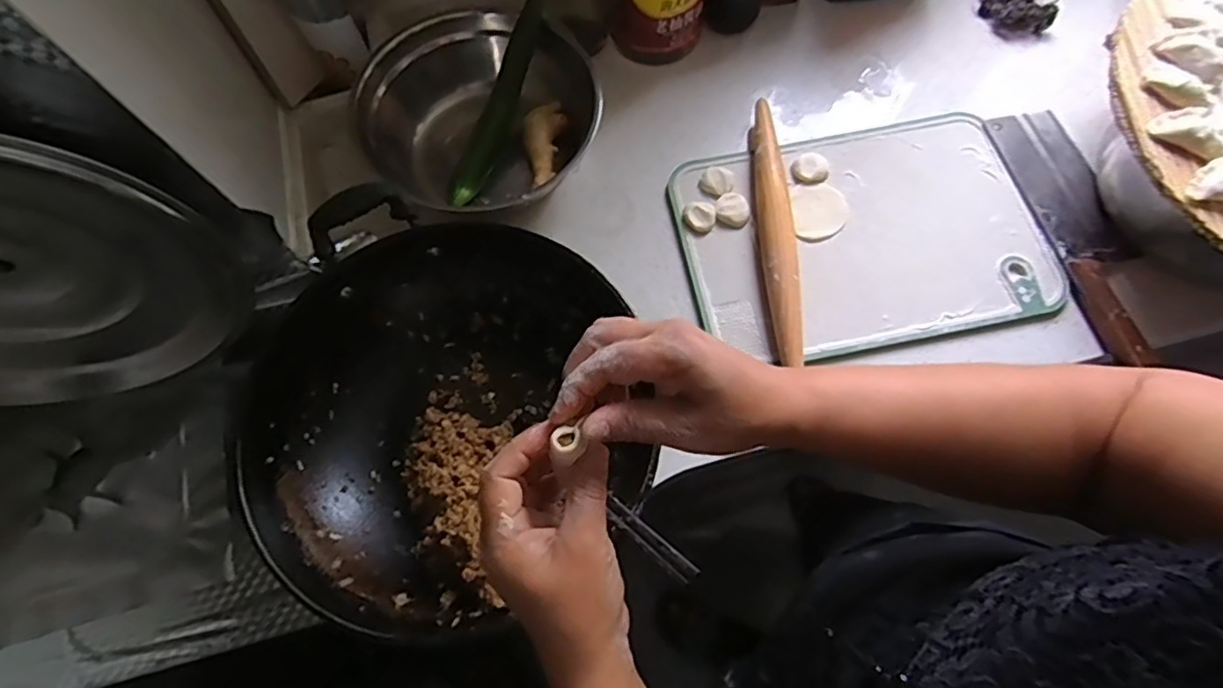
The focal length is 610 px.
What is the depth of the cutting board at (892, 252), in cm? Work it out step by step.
Endpoints: (686, 270), (1029, 207)
Physical size ≈ 37.6 cm
Size in the image = √((1029 − 686)² + (270 − 207)²) = 349 px
Depth = focal length × physical size ÷ size in the image = 610 × 37.6 ÷ 349 = 65.7 cm
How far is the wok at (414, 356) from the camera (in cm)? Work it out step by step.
Endpoints: (500, 224), (340, 626)
Physical size ≈ 38.8 cm
Size in the image = √((500 − 340)² + (626 − 224)²) = 433 px
Depth = focal length × physical size ÷ size in the image = 610 × 38.8 ÷ 433 = 54.7 cm
